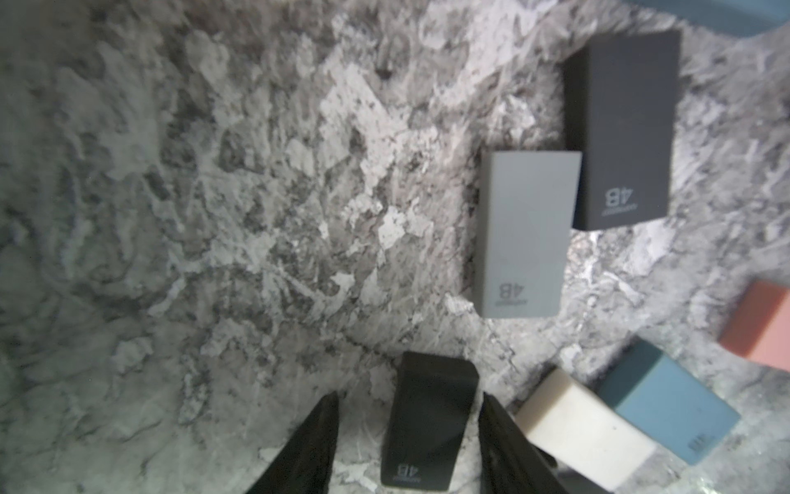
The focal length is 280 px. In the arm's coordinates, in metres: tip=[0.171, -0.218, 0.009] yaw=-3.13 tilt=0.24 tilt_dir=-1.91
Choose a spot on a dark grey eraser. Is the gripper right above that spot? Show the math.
Dark grey eraser: pixel (621, 73)
Spot straight below the gripper: (404, 408)
Gap right in the picture ~ 0.052 m
Gap up in the picture ~ 0.095 m
Picture right, in the arm's axes = (cos(yaw), sin(yaw)) = (cos(-3.13), sin(-3.13)) = (-1.000, -0.012)
Picture up, in the arm's axes = (-sin(yaw), cos(yaw)) = (0.012, -1.000)
Move = gap right * picture right + gap up * picture up = 0.052 * (-1.000, -0.012) + 0.095 * (0.012, -1.000) = (-0.051, -0.096) m
New position = tip + move = (0.171, -0.218) + (-0.051, -0.096) = (0.120, -0.314) m
Length of the move = sqrt((-0.051)**2 + (-0.096)**2) = 0.109 m
Lined up (within 0.02 m)? 0.109 >= 0.02, so no
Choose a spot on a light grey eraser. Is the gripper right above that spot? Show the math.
Light grey eraser: pixel (528, 180)
Spot straight below the gripper: (404, 408)
Gap right in the picture ~ 0.032 m
Gap up in the picture ~ 0.071 m
Picture right, in the arm's axes = (cos(yaw), sin(yaw)) = (cos(-3.13), sin(-3.13)) = (-1.000, -0.012)
Picture up, in the arm's axes = (-sin(yaw), cos(yaw)) = (0.012, -1.000)
Move = gap right * picture right + gap up * picture up = 0.032 * (-1.000, -0.012) + 0.071 * (0.012, -1.000) = (-0.031, -0.071) m
New position = tip + move = (0.171, -0.218) + (-0.031, -0.071) = (0.140, -0.289) m
Length of the move = sqrt((-0.031)**2 + (-0.071)**2) = 0.077 m
Lined up (within 0.02 m)? 0.077 >= 0.02, so no
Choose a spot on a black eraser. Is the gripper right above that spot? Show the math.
Black eraser: pixel (437, 381)
Spot straight below the gripper: (404, 408)
Gap right in the picture ~ 0.009 m
Gap up in the picture ~ 0.015 m
Picture right, in the arm's axes = (cos(yaw), sin(yaw)) = (cos(-3.13), sin(-3.13)) = (-1.000, -0.012)
Picture up, in the arm's axes = (-sin(yaw), cos(yaw)) = (0.012, -1.000)
Move = gap right * picture right + gap up * picture up = 0.009 * (-1.000, -0.012) + 0.015 * (0.012, -1.000) = (-0.009, -0.015) m
New position = tip + move = (0.171, -0.218) + (-0.009, -0.015) = (0.162, -0.233) m
Length of the move = sqrt((-0.009)**2 + (-0.015)**2) = 0.017 m
Lined up (within 0.02 m)? 0.017 < 0.02, so yes
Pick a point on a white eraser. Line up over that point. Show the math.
White eraser: pixel (566, 420)
Spot straight below the gripper: (404, 408)
Gap right in the picture ~ 0.053 m
Gap up in the picture ~ -0.003 m
Picture right, in the arm's axes = (cos(yaw), sin(yaw)) = (cos(-3.13), sin(-3.13)) = (-1.000, -0.012)
Picture up, in the arm's axes = (-sin(yaw), cos(yaw)) = (0.012, -1.000)
Move = gap right * picture right + gap up * picture up = 0.053 * (-1.000, -0.012) + (-0.003) * (0.012, -1.000) = (-0.053, 0.002) m
New position = tip + move = (0.171, -0.218) + (-0.053, 0.002) = (0.118, -0.216) m
Length of the move = sqrt((-0.053)**2 + 0.002**2) = 0.053 m
Lined up before the move (within 0.02 m)? 0.053 >= 0.02, so no
